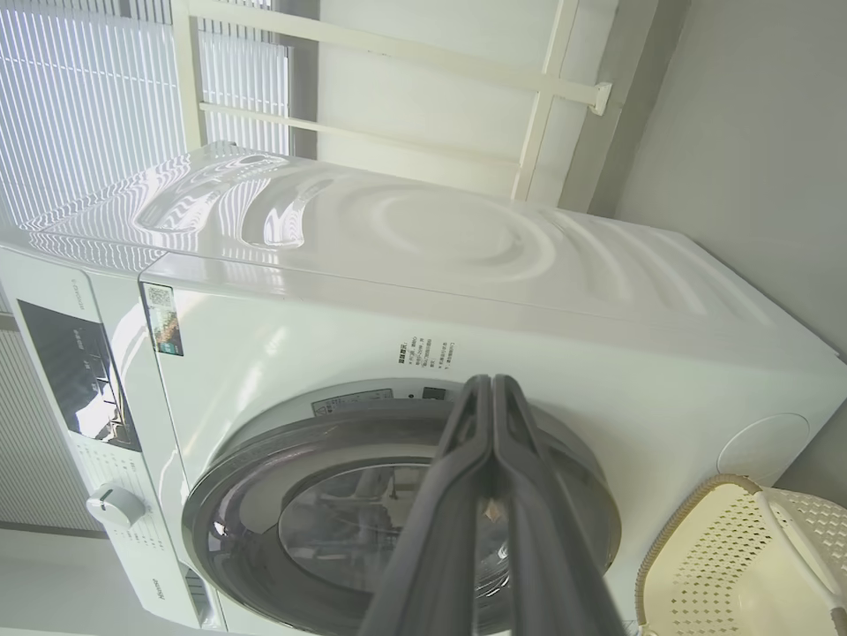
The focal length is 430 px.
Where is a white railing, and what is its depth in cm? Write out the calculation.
Position in the image: (483, 69)
Edges: (182, 99), (606, 99)
Apparent span = 606 - 182 = 424 px
Physical span ≈ 96.0 cm
Depth = focal length * physical span / apparent span = 430 * 96.0 / 424 = 97.4 cm
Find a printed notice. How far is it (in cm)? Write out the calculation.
Position in the image: (423, 352)
Edges: (398, 349), (454, 356)
Apparent span = sqrt((454 - 398)^2 + (356 - 349)^2) = 56 px
Physical span ≈ 4.6 cm
Depth = focal length * physical span / apparent span = 430 * 4.6 / 56 = 35.3 cm
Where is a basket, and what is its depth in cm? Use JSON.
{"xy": [765, 566], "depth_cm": 51.8}
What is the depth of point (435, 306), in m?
0.363
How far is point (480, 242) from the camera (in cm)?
49.9
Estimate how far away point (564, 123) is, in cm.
107.9
